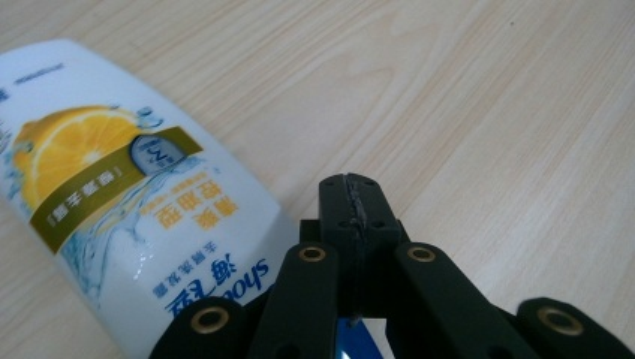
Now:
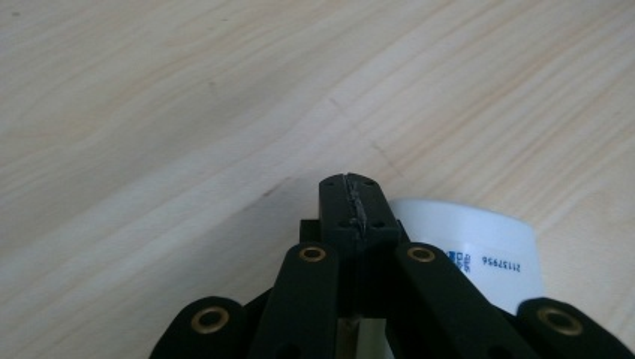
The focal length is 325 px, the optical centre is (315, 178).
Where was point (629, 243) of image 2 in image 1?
[365, 89]
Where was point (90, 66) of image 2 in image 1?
out of view
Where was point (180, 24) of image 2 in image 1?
out of view
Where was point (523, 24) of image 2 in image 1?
out of view
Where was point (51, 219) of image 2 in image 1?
out of view
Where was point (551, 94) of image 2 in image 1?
out of view
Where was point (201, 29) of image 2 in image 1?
out of view
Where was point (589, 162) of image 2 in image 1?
[334, 34]
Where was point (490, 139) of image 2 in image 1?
[242, 27]
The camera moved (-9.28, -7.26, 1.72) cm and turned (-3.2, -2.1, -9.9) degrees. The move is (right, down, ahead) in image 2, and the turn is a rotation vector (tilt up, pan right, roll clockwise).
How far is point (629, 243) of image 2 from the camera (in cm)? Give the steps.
In image 1: (365, 89)
Lens distortion: small
With the camera's turn undone = (365, 89) rotated by (3.2, 2.1, 9.9) degrees = (395, 80)
Shift in x = 395 - 629 = -234 px
Pixels from centre = 395 - 315 = 80 px
Depth = (focal length · move right - pixels from centre · move ahead) / shift = (325 · (-9.28) - 80 · 1.72) / (-234) = (-3016 - 137.6) / (-234) = -3153.6 / (-234) = 13.5 cm
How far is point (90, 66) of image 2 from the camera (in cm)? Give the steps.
In image 1: out of view, so can't triangulate
Depth by eye ≈ 13.3 cm
